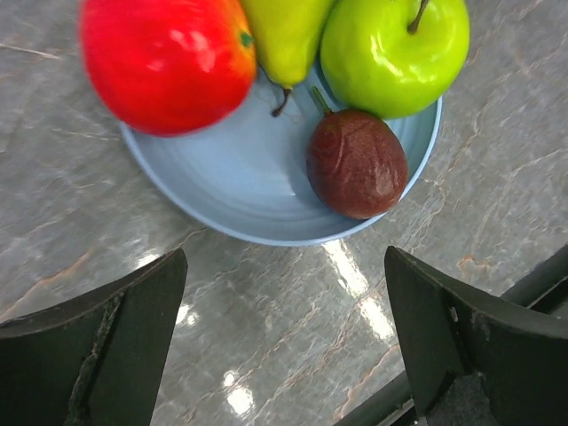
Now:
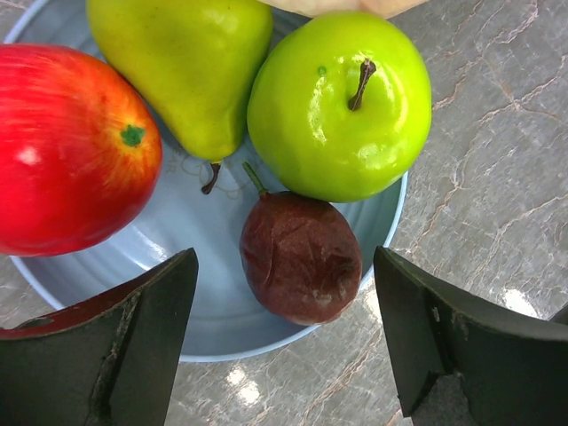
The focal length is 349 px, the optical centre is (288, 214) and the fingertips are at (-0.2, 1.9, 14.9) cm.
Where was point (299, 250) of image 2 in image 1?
[365, 142]
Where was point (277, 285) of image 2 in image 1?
[344, 172]
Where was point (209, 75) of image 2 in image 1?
[300, 4]
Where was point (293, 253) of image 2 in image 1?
[360, 144]
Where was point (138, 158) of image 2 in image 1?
[248, 57]
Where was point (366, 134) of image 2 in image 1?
[421, 52]
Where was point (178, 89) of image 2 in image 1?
[277, 12]
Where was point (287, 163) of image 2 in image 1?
[358, 74]
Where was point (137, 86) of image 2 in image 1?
[245, 8]
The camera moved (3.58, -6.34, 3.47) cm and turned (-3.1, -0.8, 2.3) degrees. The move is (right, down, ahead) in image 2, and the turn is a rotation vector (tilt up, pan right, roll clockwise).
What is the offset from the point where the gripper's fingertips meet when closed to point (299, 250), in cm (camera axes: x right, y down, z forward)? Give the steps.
In image 1: (365, 142)
Lens distortion: small
With the camera's turn undone = (365, 142) rotated by (3.1, 0.8, -2.3) degrees = (368, 119)
Shift in y = 119 - 250 = -131 px
Pixels from centre = 119 - 214 = -95 px
Depth = (focal length × move down - pixels from centre × move ahead) / shift = (349 × (-6.34) - (-95) × 3.47) / (-131) = (-2212.66 - (-329.65)) / (-131) = -1883.01 / (-131) = 14.4 cm
Right of the camera = (x - centre x) × depth / focal length = (299 - 288) × 14.4 / 349 = 0.5 cm
Down from the camera = (y - centre y) × depth / focal length = (250 - 214) × 14.4 / 349 = 1.5 cm
Offset = (right, down, depth) - fingertips = (0.5, 1.5, 14.4) - (-0.2, 1.9, 14.9) = (0.7, -0.4, -0.5) cm
Would closing now pinch that exact spot? yes
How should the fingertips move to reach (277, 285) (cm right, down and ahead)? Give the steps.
In image 1: (344, 172)
Lens distortion: small
With the camera's turn undone = (344, 172) rotated by (3.1, 0.8, -2.3) degrees = (347, 150)
Shift in y = 150 - 285 = -135 px
Pixels from centre = 150 - 214 = -64 px
Depth = (focal length × move down - pixels from centre × move ahead) / shift = (349 × (-6.34) - (-64) × 3.47) / (-135) = (-2212.66 - (-222.08)) / (-135) = -1990.58 / (-135) = 14.7 cm
Right of the camera = (x - centre x) × depth / focal length = (277 - 288) × 14.7 / 349 = -0.5 cm
Down from the camera = (y - centre y) × depth / focal length = (285 - 214) × 14.7 / 349 = 3.0 cm
Offset = (right, down, depth) - fingertips = (-0.5, 3.0, 14.7) - (-0.2, 1.9, 14.9) = (-0.3, 1.1, -0.2) cm
Would closing now pinch that exact spot? yes
